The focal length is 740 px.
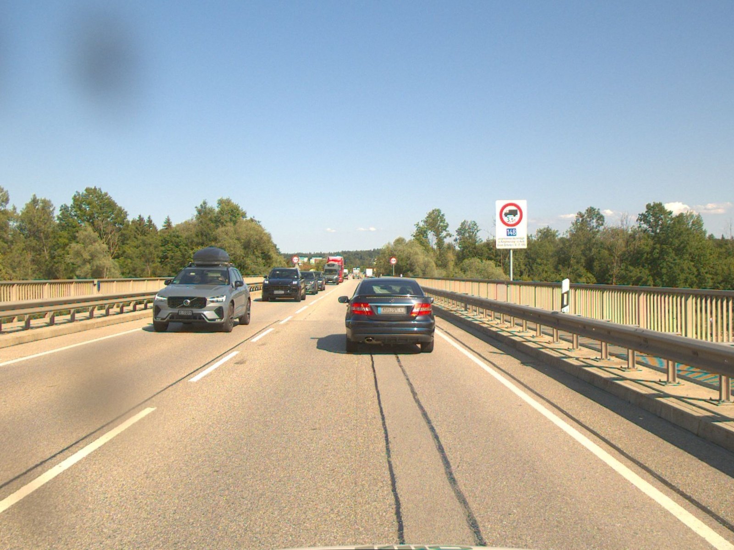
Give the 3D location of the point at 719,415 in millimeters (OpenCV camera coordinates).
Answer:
(3450, 1309, 7222)

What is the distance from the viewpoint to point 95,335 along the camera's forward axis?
1763 centimetres

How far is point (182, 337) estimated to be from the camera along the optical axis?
17.7 metres

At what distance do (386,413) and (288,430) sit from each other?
1278 millimetres

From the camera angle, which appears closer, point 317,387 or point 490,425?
point 490,425

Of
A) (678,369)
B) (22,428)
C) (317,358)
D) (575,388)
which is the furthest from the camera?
(317,358)

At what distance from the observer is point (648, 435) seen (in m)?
7.15

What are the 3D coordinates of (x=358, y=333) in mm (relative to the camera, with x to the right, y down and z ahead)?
(-158, 992, 13046)

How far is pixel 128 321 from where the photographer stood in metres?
21.9

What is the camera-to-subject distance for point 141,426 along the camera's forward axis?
7.36 metres

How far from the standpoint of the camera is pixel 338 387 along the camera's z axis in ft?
32.6

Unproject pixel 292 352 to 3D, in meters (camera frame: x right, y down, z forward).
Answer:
(-1.45, 1.44, 14.44)

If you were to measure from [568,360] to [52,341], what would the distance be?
10869mm

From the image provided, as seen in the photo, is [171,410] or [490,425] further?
[171,410]

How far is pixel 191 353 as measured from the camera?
14.3m

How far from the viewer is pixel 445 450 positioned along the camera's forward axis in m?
6.61

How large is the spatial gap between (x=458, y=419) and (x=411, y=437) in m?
1.01

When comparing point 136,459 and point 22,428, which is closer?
point 136,459

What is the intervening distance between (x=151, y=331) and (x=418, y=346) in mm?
8712

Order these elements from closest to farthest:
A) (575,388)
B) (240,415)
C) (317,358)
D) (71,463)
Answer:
(71,463), (240,415), (575,388), (317,358)

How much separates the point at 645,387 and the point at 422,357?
5.38 meters

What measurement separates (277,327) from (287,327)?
0.28m

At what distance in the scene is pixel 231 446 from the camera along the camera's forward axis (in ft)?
21.7
